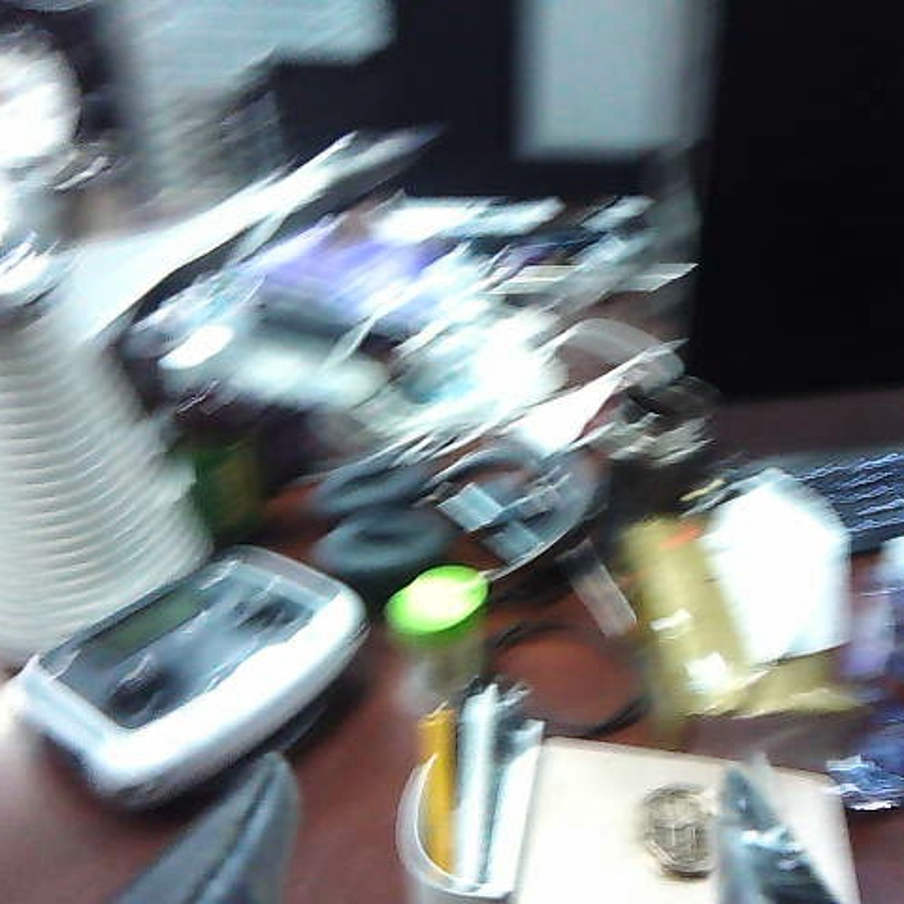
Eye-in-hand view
(1) Work out whether, in its camera frame, the gripper shifts up or down to point straight at the pen holder at (460, 812). Reply in plain English.
Solution: Nudge it down.
(2) At what distance from the camera does the box lid at (607, 820) appear? Use millimetres. A rough figure will do. Reply in plain English.
Solution: 409 millimetres from the camera.
(3) What forward advance puts the fingertips level with the pen holder at (460, 812)? Use millimetres. A rough figure will do. Reply in plain English.
Solution: 188 millimetres along the approach axis.
(4) on the wrist cam picture how far up or down is the box lid at (607, 820) from where the fingers aim
Use millimetres. A rough figure will do. Reply in plain English.
Solution: Go 283 millimetres down.
(5) Is the box lid at (607, 820) leftward or rightward of the gripper? Reply in plain English.
Solution: Right, as far as I can tell.
(6) By how much, and which way, is the pen holder at (460, 812) off to the side of the gripper? Use millimetres. A rough figure will do. Reply in plain English.
Solution: Roughly 50 millimetres left for the pen holder at (460, 812).
